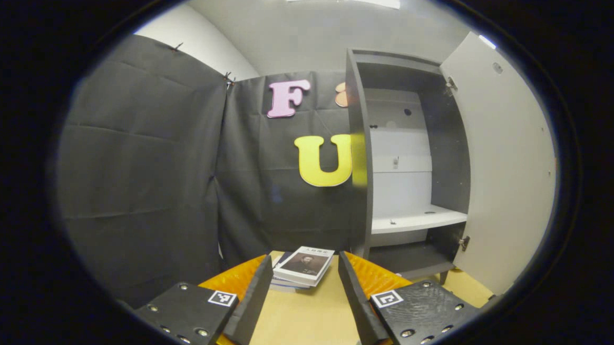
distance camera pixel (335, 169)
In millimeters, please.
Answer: Around 931 millimeters.
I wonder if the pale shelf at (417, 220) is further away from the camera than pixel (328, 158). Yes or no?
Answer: No
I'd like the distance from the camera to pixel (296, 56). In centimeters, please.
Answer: 193.9 centimeters from the camera.
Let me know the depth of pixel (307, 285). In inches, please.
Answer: I'd estimate 18.5 inches.
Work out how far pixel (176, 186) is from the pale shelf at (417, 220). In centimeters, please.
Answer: I get 105.1 centimeters.
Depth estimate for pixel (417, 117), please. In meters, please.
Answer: Looks like 0.663 meters.
